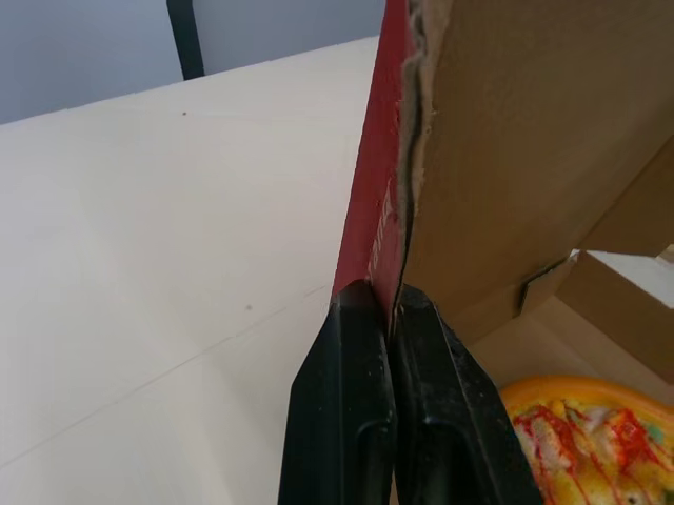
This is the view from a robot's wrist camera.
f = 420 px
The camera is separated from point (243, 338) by 11.1 in.
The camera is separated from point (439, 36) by 2.4 in.
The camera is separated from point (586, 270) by 11.5 in.
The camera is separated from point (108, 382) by 10.0 in.
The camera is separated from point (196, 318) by 11.4 in.
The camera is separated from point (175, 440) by 9.2 in.
